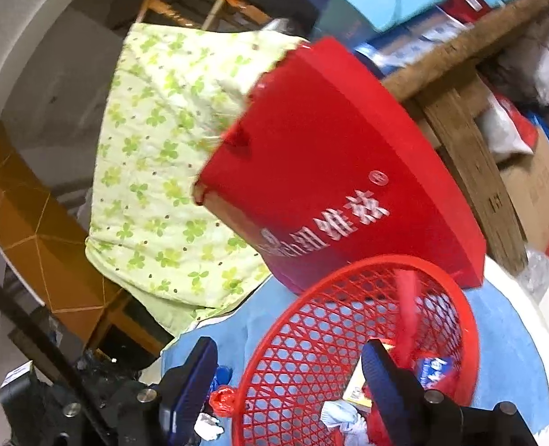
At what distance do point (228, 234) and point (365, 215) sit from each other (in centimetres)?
97.0

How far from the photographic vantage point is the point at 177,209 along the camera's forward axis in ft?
4.053

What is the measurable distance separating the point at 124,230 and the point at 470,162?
56.73 inches

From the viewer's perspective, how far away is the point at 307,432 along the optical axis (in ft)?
0.788

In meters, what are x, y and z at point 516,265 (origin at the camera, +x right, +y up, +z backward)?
(0.578, -0.071, -0.459)

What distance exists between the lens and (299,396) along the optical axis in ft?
0.911

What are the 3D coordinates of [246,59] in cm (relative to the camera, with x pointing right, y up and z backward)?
(-7.9, 44.9, -64.8)

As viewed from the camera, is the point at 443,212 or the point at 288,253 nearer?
the point at 443,212

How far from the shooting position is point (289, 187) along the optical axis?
28.7cm

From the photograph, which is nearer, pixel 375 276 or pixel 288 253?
pixel 375 276

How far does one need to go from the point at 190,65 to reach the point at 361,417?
111.2cm

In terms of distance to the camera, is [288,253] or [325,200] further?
[288,253]

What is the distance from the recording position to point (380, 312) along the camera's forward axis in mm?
285

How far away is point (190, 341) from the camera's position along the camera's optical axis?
0.918 m

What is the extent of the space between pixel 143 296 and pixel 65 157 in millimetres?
2781

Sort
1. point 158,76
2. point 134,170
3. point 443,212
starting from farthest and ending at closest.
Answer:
point 134,170 > point 158,76 > point 443,212

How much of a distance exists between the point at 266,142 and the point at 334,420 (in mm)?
289

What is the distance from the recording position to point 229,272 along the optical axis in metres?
1.130

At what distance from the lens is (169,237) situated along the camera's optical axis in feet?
4.103

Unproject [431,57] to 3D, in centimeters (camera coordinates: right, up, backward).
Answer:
(25.8, 29.9, -34.8)

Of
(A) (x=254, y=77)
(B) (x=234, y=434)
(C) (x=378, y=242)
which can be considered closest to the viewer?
(B) (x=234, y=434)

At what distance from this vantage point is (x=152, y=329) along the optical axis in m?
1.295

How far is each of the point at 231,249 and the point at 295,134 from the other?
3.195 ft
